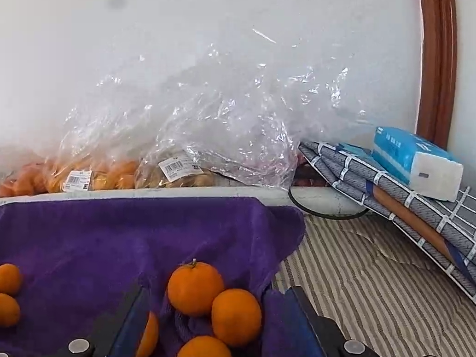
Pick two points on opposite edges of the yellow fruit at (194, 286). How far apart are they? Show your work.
Real size ≈ 4.0 cm
Edge pixels: (180, 311), (208, 264)
Apparent size = √((208 − 180)² + (311 − 264)²) = 55 px
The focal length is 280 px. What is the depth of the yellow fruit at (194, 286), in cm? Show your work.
Distance from the camera = focal length × real size ÷ apparent size = 280 × 4.0 ÷ 55 = 20.4 cm
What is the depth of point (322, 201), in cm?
31.4
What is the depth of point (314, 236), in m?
0.298
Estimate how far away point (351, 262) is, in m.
0.258
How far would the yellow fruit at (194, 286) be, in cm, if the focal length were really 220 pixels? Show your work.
Distance from the camera = focal length × real size ÷ apparent size = 220 × 4.0 ÷ 55 = 16.0 cm
